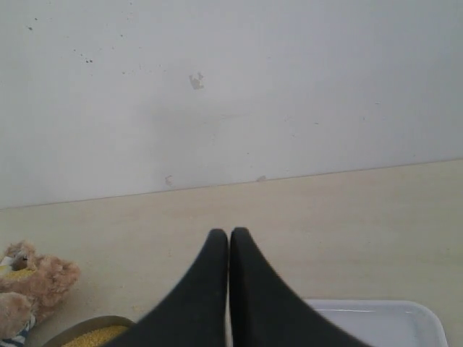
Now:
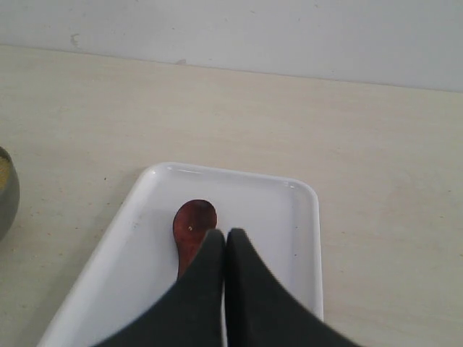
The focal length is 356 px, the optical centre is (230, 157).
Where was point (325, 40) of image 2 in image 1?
[399, 133]
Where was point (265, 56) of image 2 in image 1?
[341, 158]
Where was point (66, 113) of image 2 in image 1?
[173, 256]
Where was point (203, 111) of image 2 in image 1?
[294, 230]
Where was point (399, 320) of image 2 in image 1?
out of view
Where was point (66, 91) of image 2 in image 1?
[170, 232]
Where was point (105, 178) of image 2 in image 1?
hidden
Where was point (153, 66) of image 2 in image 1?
[237, 189]
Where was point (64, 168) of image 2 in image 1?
hidden
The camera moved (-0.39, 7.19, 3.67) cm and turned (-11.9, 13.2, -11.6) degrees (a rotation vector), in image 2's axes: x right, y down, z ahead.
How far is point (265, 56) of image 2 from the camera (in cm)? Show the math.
In image 1: (341, 158)
Lens distortion: small
Without the rotation = (341, 158) rotated by (11.9, -13.2, 11.6) degrees = (262, 99)
Shift in y = 99 - 56 = 43 px
Pixels from centre = 99 - 157 = -58 px
Depth = (focal length * move down - pixels from centre * move ahead) / shift = (356 * 7.19 - (-58) * 3.67) / 43 = (2559.64 - (-212.86)) / 43 = 2772.5 / 43 = 64.5 cm
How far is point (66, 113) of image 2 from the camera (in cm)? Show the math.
In image 1: (173, 256)
Lens distortion: small
Without the rotation = (173, 256) rotated by (11.9, -13.2, 11.6) degrees = (75, 162)
Shift in y = 162 - 113 = 49 px
Pixels from centre = 162 - 157 = 5 px
Depth = (focal length * move down - pixels from centre * move ahead) / shift = (356 * 7.19 - 5 * 3.67) / 49 = (2559.64 - 18.35) / 49 = 2541.29 / 49 = 51.9 cm
